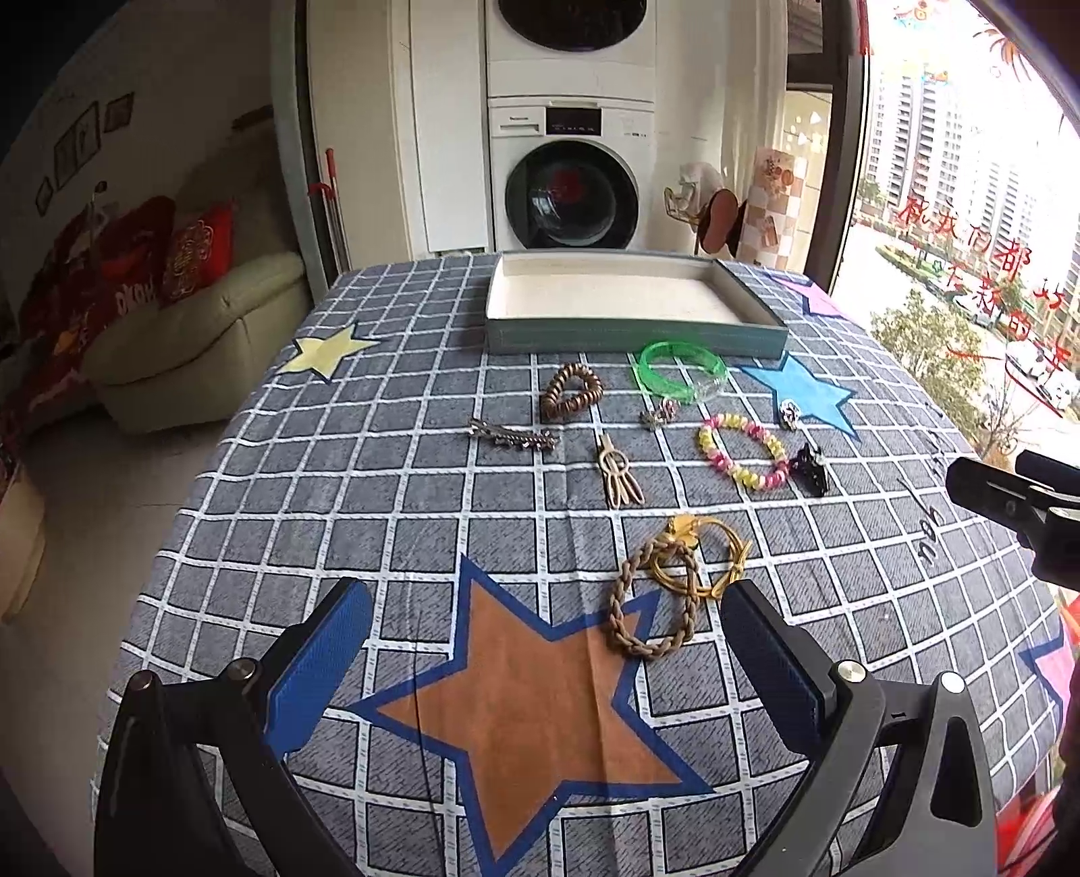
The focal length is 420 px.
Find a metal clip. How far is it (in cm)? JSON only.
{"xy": [523, 440], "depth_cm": 27.4}
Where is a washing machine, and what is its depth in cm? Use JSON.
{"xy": [572, 166], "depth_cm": 113.3}
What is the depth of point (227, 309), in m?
0.799
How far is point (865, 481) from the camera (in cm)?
24.7
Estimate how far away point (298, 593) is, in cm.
19.6
